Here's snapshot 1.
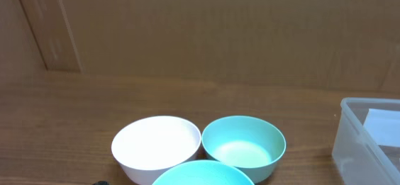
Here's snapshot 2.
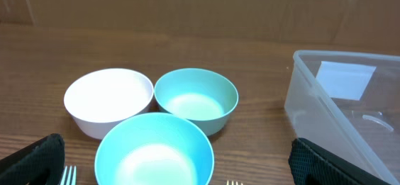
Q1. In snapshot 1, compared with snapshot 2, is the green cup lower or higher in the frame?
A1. lower

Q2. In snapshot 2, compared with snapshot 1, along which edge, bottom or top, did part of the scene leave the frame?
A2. top

